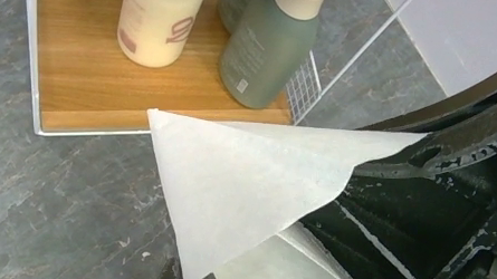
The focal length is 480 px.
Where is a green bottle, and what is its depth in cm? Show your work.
Pixel: (269, 46)
Edges: (242, 18), (307, 54)
Size in pixels = sqrt((307 - 242)**2 + (54 - 18)**2) = 74 px
True size ~ 7.6 cm
Distance from the camera = focal length * true size / size in pixels = 480 * 7.6 / 74 = 49.3 cm
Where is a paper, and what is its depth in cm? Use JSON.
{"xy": [249, 174], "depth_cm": 15.1}
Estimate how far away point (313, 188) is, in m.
0.15
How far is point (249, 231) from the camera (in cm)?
14.6
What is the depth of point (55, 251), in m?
0.47
